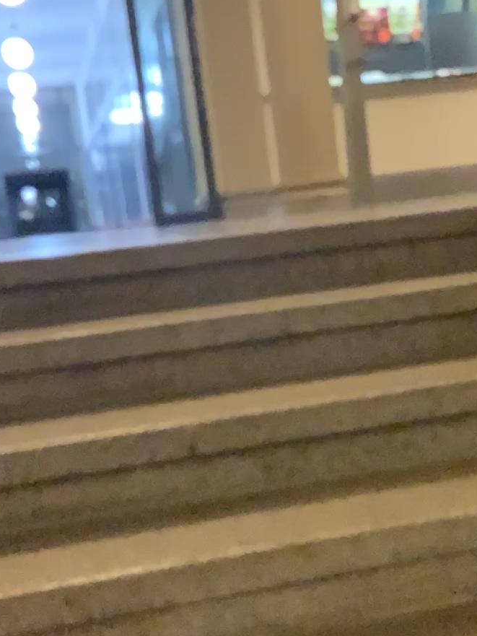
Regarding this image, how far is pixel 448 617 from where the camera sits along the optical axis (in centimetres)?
178

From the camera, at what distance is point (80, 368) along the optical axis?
94.3 inches

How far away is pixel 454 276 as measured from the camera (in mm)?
2611

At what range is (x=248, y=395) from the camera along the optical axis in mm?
2229

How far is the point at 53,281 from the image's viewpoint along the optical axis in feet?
8.75

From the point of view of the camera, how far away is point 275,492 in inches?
81.0

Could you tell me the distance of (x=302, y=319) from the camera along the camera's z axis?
8.22 feet

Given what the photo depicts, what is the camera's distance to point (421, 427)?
84.9 inches

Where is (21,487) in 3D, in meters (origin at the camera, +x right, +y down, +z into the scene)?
(-0.38, 0.30, 2.05)

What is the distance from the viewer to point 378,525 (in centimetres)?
180
